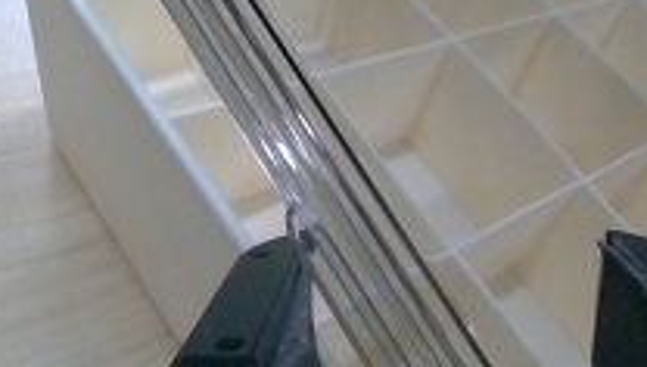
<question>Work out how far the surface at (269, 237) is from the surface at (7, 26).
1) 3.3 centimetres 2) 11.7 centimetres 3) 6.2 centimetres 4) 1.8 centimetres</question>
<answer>2) 11.7 centimetres</answer>
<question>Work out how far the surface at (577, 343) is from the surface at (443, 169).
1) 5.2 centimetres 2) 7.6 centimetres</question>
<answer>2) 7.6 centimetres</answer>
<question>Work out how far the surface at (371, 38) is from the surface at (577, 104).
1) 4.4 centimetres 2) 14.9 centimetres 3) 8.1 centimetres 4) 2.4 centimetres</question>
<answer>3) 8.1 centimetres</answer>
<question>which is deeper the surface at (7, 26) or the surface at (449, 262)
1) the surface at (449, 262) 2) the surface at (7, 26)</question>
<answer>2) the surface at (7, 26)</answer>
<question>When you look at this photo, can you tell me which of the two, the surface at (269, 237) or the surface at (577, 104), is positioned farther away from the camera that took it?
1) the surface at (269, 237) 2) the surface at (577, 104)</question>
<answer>2) the surface at (577, 104)</answer>
